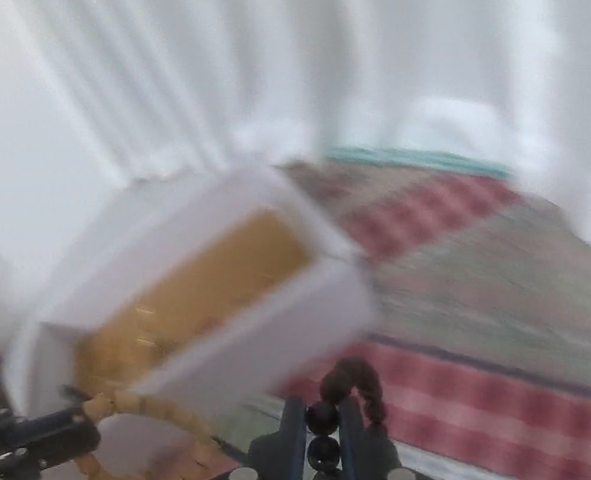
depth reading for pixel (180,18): 0.570 m
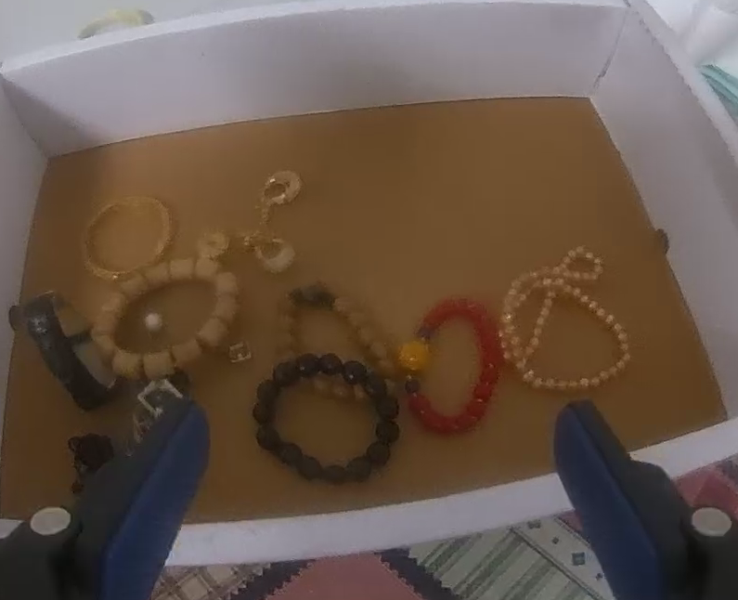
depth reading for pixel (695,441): 0.202 m
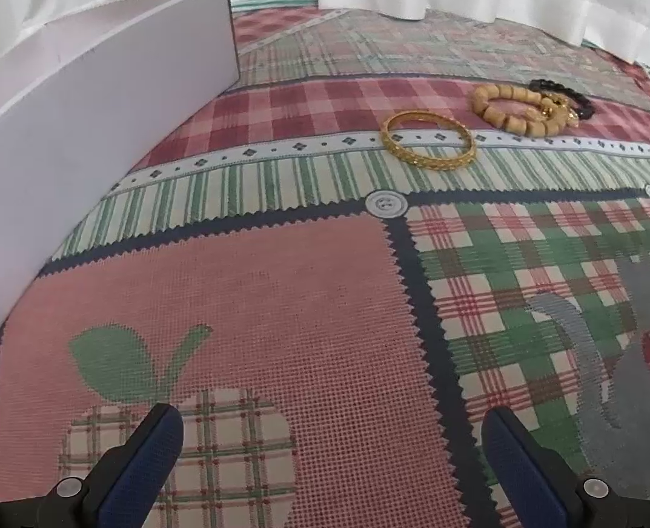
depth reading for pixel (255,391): 0.145 m
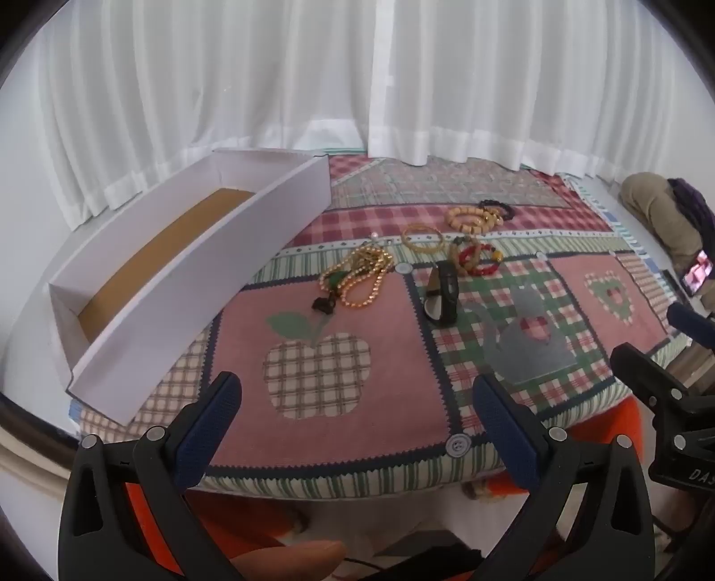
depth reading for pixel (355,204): 0.485 m
